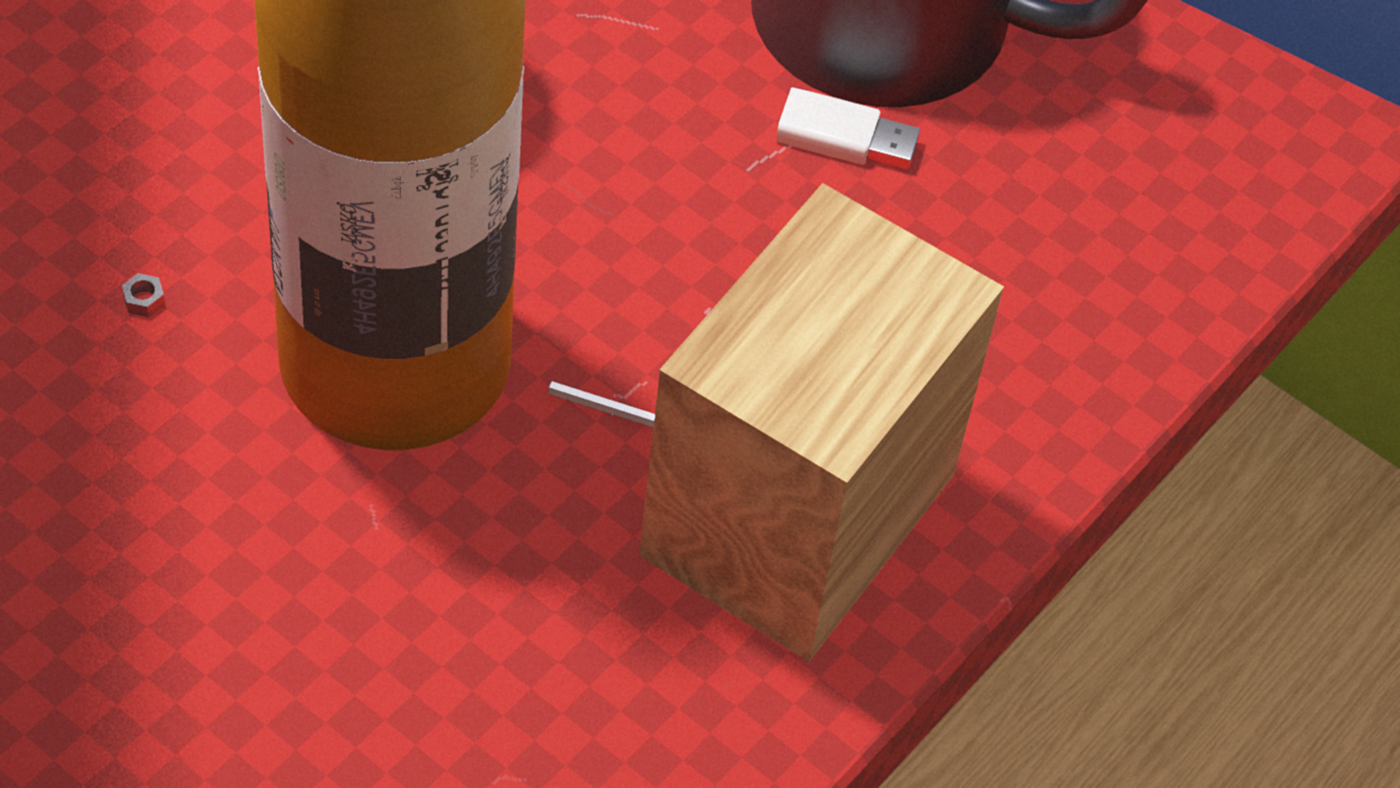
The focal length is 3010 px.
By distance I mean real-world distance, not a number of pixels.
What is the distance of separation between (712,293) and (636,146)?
53mm

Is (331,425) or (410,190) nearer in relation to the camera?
(410,190)

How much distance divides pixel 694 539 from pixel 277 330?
0.397 feet

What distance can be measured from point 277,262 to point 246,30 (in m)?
0.13

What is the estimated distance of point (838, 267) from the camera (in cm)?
70.5

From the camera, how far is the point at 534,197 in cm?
81.3

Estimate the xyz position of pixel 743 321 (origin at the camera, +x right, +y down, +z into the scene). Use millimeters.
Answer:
(10, -17, 694)

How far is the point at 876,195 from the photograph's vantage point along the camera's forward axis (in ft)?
2.70

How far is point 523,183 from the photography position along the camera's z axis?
0.81 m

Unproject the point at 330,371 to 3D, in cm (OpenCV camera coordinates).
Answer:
(-9.1, -0.6, 74.0)

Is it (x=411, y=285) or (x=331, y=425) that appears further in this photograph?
(x=331, y=425)

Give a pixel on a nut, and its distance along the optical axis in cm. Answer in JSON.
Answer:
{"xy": [143, 286], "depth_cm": 78.3}

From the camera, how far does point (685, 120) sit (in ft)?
2.73

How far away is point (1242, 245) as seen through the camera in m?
0.82

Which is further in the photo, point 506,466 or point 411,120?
point 506,466

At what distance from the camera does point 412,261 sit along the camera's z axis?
69.9 cm

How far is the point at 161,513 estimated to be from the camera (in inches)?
29.40

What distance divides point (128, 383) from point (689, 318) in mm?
146
